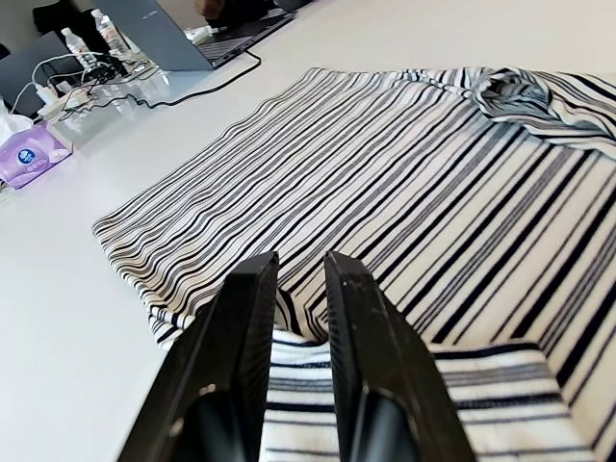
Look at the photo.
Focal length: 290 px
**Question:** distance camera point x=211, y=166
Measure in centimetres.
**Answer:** 31.6

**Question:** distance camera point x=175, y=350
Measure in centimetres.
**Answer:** 6.0

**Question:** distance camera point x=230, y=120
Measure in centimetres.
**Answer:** 38.7

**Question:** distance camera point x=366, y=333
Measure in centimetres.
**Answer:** 6.1

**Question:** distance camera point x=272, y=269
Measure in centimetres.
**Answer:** 9.0

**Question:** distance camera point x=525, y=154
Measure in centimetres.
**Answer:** 17.9

